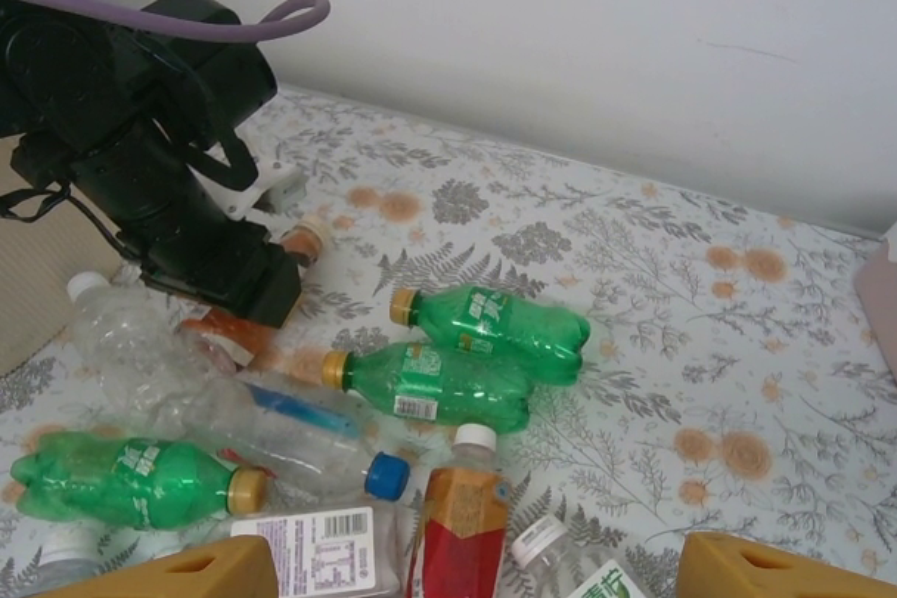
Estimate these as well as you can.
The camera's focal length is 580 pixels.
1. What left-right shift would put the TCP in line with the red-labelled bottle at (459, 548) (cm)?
0.9 centimetres to the left
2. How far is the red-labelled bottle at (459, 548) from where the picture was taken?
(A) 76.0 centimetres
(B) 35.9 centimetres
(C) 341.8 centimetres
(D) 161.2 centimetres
(B) 35.9 centimetres
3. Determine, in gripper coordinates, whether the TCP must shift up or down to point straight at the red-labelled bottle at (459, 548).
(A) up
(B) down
(B) down
